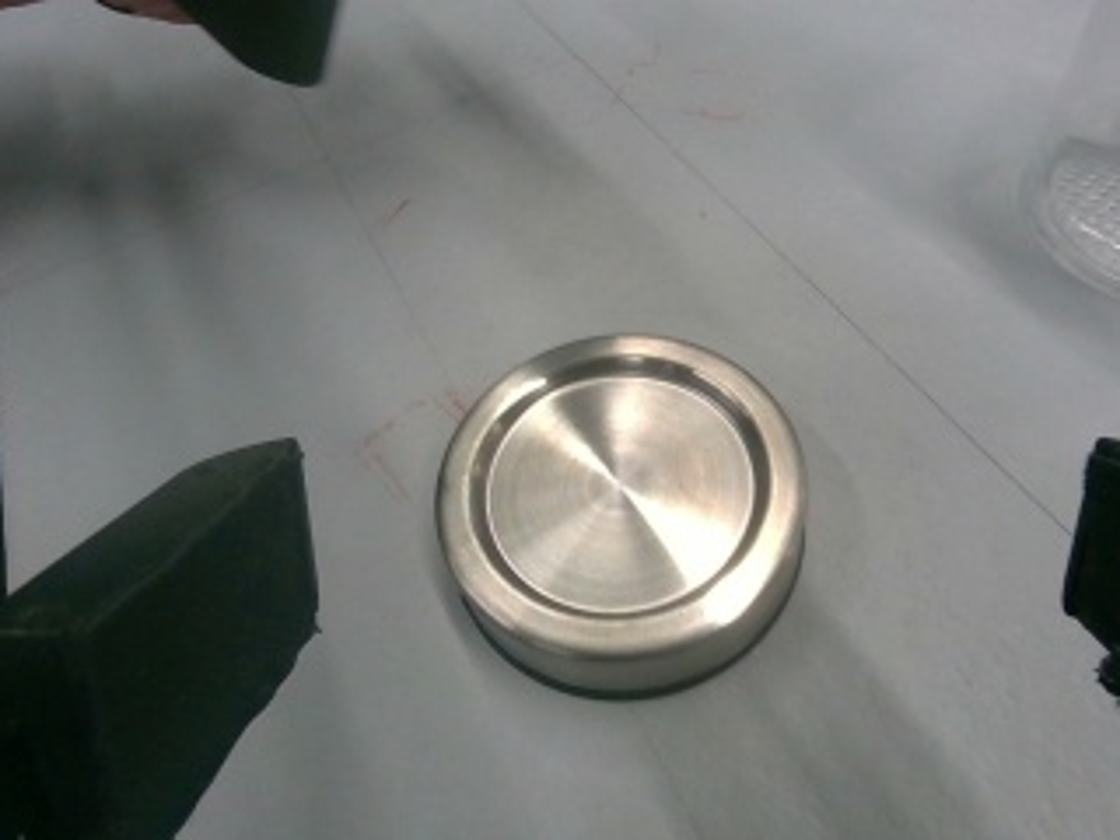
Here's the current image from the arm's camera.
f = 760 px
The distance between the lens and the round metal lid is 15 cm.
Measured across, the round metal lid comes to 7 cm.
